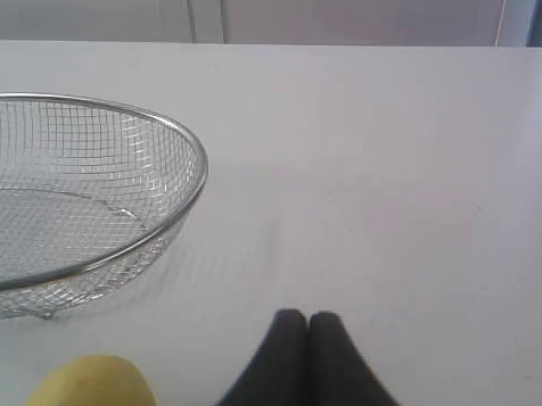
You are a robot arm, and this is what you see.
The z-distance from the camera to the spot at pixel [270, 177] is 456 mm.
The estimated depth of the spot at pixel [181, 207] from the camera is 318 mm.
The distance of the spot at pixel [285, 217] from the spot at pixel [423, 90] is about 262 mm.
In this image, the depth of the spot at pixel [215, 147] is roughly 503 mm.
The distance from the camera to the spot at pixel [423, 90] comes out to 582 mm.
